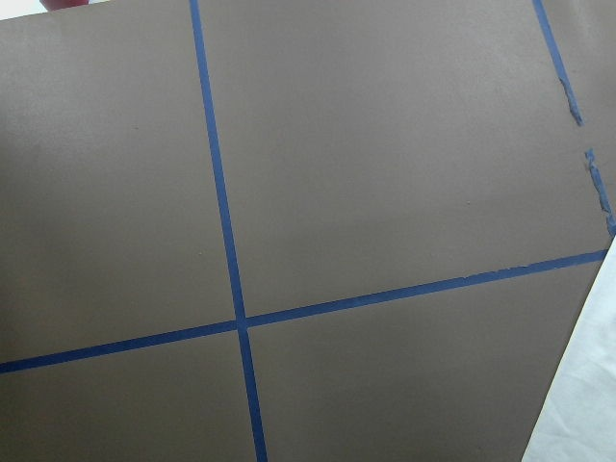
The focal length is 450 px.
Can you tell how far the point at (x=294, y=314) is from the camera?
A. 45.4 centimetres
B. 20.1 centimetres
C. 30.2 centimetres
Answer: A
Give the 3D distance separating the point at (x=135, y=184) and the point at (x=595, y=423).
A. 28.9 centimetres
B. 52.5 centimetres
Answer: B
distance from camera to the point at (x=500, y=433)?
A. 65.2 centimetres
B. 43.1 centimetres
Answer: B
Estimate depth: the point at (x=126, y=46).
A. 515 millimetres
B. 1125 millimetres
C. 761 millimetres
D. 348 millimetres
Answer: A
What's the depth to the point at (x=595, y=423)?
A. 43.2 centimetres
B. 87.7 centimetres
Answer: A
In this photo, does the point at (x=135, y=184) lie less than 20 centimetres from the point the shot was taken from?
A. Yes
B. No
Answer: B
